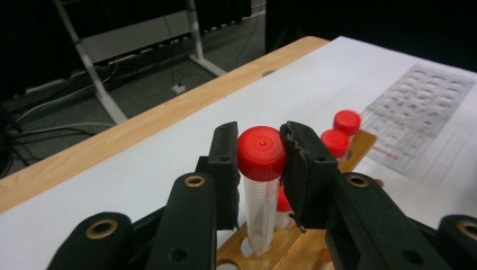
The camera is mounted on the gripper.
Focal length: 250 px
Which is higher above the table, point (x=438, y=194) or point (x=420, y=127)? Point (x=420, y=127)
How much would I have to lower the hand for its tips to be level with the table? 17.6 cm
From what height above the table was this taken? 25.9 cm
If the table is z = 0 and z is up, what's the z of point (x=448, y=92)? 6.9 cm
